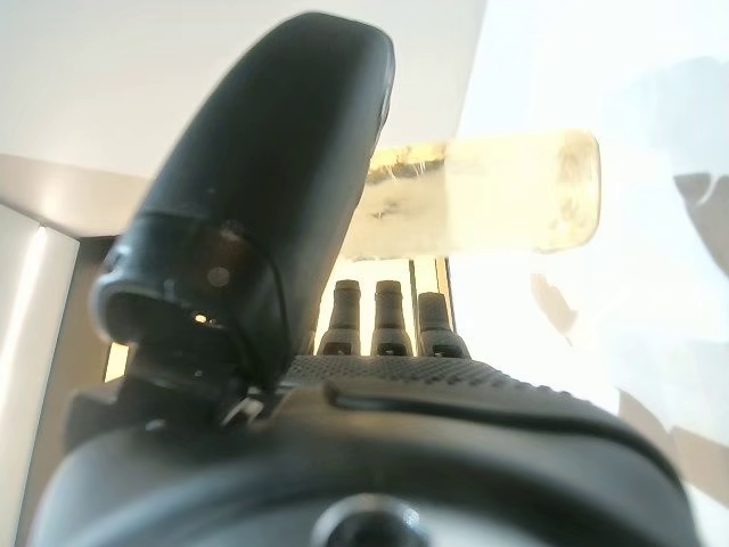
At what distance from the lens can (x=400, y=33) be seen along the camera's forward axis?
0.320 m

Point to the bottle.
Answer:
(489,206)

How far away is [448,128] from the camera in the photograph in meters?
0.431
